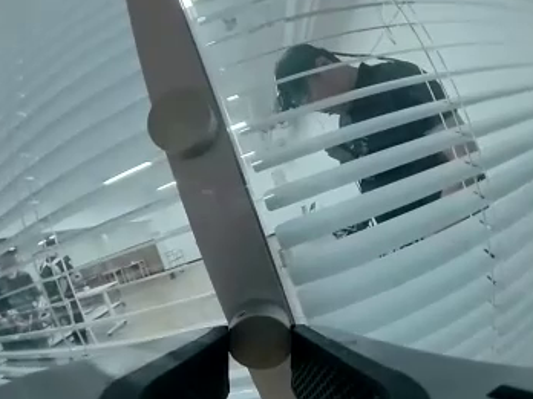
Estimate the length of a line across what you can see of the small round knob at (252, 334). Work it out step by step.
Real span ≈ 2.6 cm
Endpoints: (228, 334), (290, 334)
Apparent span = 290 - 228 = 62 px
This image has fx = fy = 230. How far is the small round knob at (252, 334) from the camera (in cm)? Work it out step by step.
Distance = focal length * real span / apparent span = 230 * 2.6 / 62 = 9.6 cm
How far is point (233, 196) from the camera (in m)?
0.10
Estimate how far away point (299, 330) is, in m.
0.09
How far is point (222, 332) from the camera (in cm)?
9.1
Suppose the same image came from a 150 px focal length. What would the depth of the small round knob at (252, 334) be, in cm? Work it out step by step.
Distance = focal length * real span / apparent span = 150 * 2.6 / 62 = 6.3 cm
